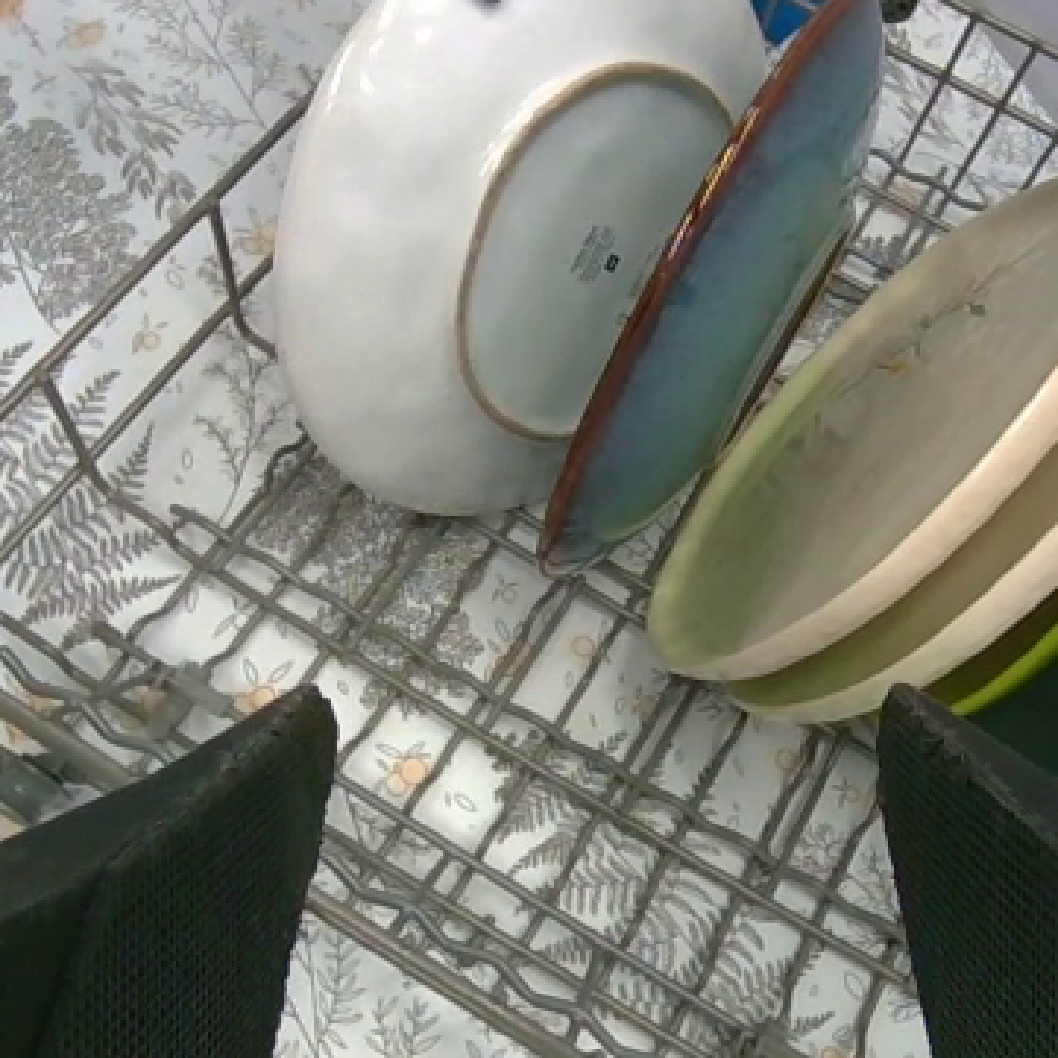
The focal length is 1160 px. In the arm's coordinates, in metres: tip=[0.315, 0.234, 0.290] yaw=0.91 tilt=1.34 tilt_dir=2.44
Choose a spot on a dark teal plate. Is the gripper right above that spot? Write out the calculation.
Dark teal plate: at (745, 265)
Going straight down, the gripper lands at: (497, 968)
Offset right in the image ≈ 0.049 m
Offset up in the image ≈ 0.154 m
Image right, in the arm's axes = (cos(yaw), sin(yaw)) = (cos(0.91), sin(0.91)) = (0.614, 0.790)
Image up, in the arm's axes = (-sin(yaw), cos(yaw)) = (-0.790, 0.614)
Move = offset right × image right + offset up × image up = 0.049 × (0.614, 0.790) + 0.154 × (-0.790, 0.614) = (-0.092, 0.133) m
Goal = tip + move = (0.315, 0.234) + (-0.092, 0.133) = (0.223, 0.367) m
Distance to move = √((-0.092)² + 0.133²) = 0.162 m
Lined up (within 0.02 m)? 0.162 ≥ 0.02, so no
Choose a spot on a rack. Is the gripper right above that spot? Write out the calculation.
Rack: at (643, 874)
Going straight down, the gripper lands at: (497, 968)
Offset right in the image ≈ 0.051 m
Offset up in the image ≈ 0.034 m
Image right, in the arm's axes = (cos(yaw), sin(yaw)) = (cos(0.91), sin(0.91)) = (0.614, 0.790)
Image up, in the arm's axes = (-sin(yaw), cos(yaw)) = (-0.790, 0.614)
Move = offset right × image right + offset up × image up = 0.051 × (0.614, 0.790) + 0.034 × (-0.790, 0.614) = (0.004, 0.061) m
Goal = tip + move = (0.315, 0.234) + (0.004, 0.061) = (0.319, 0.295) m
Distance to move = √(0.004² + 0.061²) = 0.061 m
Lined up (within 0.02 m)? 0.061 ≥ 0.02, so no
